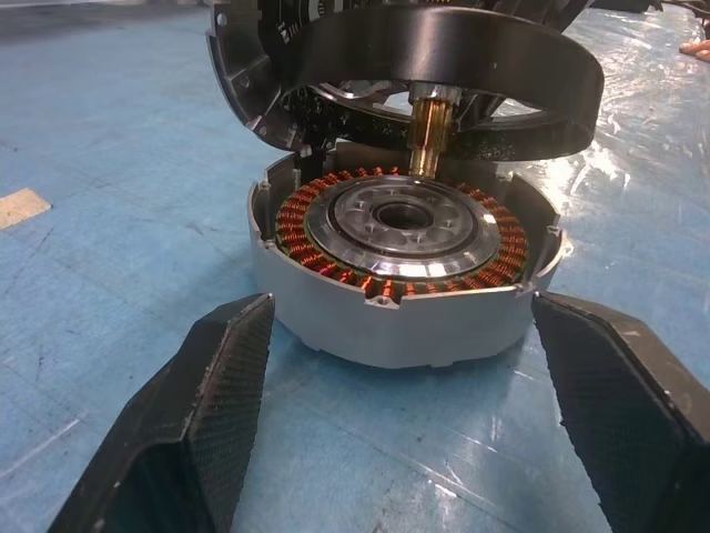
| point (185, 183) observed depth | 206 mm |
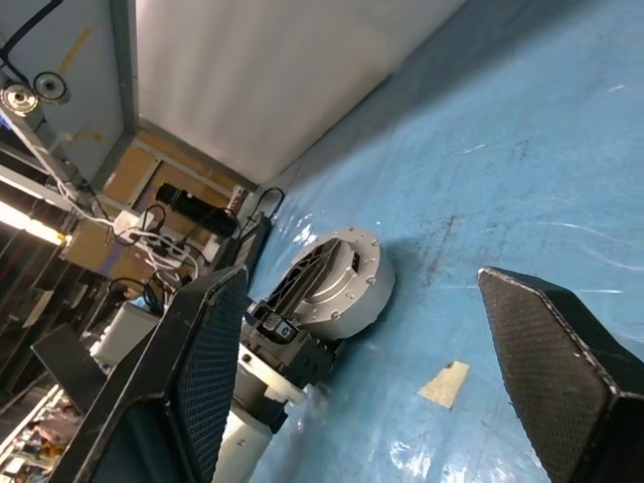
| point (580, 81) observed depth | 234 mm |
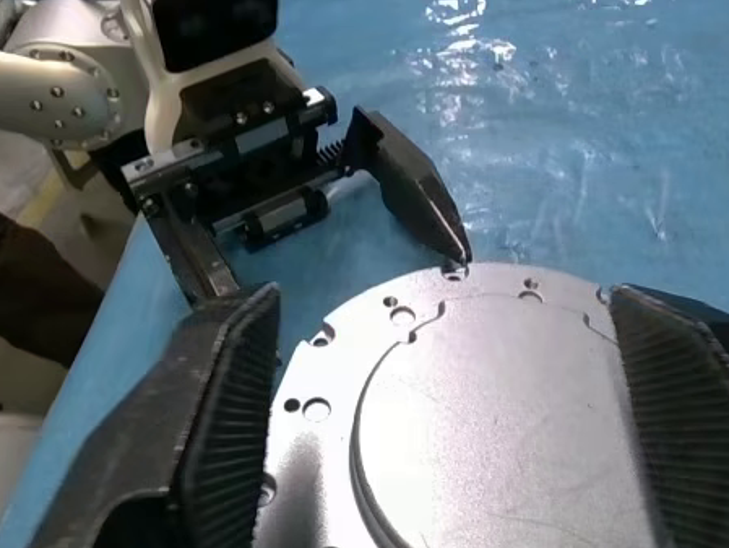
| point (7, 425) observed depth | 336 mm |
